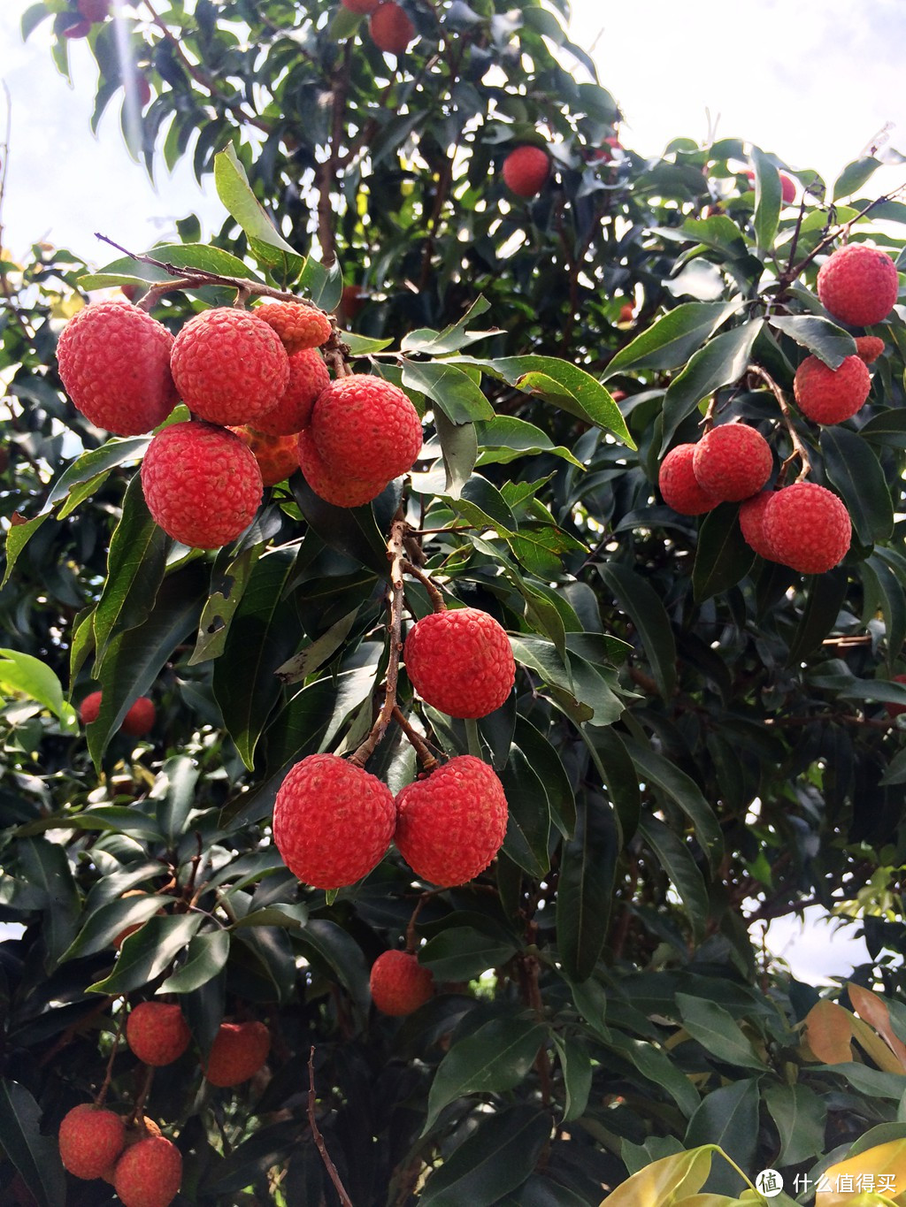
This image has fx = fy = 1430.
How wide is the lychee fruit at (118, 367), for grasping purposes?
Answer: 3.1cm
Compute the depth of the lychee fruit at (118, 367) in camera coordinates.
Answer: 37.7cm
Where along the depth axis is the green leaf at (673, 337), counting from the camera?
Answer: 59.2cm
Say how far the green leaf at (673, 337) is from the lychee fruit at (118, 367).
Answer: 28.5cm
